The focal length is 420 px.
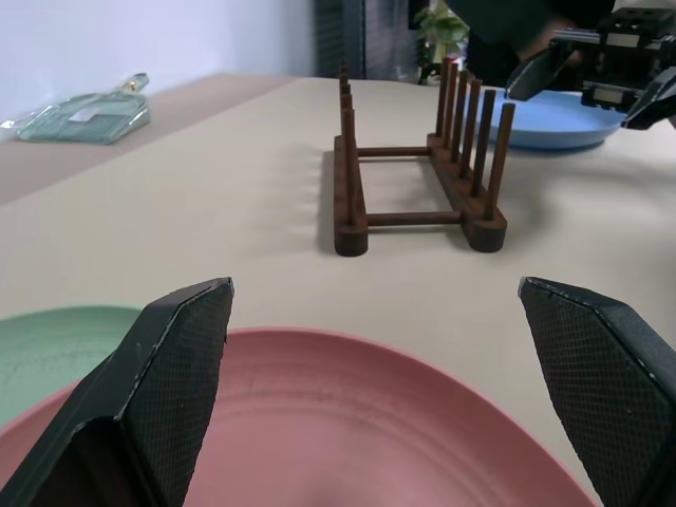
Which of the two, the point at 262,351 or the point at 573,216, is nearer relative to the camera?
the point at 262,351

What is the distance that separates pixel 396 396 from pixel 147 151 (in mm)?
446

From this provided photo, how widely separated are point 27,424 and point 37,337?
4.11 inches

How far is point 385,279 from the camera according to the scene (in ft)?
0.850

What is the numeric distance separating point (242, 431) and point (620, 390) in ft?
0.453

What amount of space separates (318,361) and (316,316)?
0.238 feet

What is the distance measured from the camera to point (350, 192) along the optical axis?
0.291 m

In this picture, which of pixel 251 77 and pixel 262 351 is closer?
pixel 262 351

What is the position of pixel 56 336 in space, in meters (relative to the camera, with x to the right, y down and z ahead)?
(-0.141, 0.039, 0.207)

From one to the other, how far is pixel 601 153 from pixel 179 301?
1.589 feet

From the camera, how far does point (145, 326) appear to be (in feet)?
0.234

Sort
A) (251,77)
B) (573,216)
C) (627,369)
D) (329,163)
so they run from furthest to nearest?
1. (251,77)
2. (329,163)
3. (573,216)
4. (627,369)

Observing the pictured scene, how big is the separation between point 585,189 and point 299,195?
248 mm

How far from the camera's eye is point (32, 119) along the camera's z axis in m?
0.559

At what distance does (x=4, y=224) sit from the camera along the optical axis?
34.3 centimetres

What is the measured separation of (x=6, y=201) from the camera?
15.05 inches

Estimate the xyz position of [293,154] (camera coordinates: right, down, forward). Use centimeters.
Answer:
(-4.9, -11.2, 45.1)

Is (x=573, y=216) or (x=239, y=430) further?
(x=573, y=216)

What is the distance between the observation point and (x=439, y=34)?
123.6 cm

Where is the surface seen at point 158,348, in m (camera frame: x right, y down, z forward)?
(-0.029, 0.014, 0.066)

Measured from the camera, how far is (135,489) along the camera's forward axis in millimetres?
62

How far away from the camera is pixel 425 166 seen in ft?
1.378

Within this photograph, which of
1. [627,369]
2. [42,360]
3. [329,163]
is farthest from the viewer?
[329,163]
